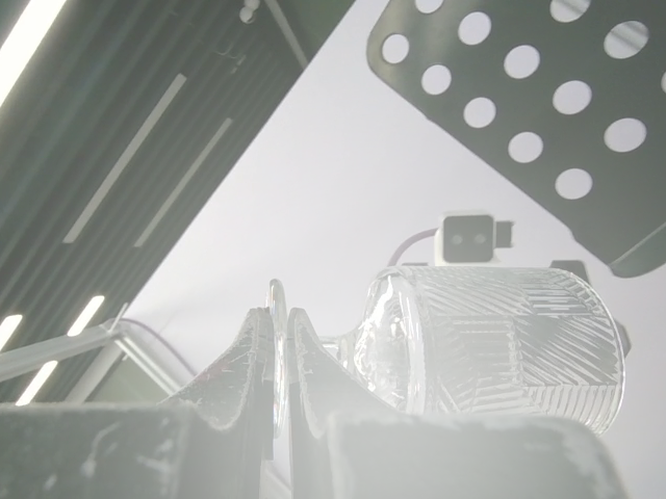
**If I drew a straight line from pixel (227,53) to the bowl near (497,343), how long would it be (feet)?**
8.9

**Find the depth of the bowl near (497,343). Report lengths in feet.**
0.5

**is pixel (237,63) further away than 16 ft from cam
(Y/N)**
N

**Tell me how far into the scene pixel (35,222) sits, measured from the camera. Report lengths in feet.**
7.0

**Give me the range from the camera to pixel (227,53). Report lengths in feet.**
8.3

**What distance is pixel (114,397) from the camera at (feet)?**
12.4

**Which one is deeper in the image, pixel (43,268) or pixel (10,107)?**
pixel (43,268)

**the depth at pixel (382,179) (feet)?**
2.8

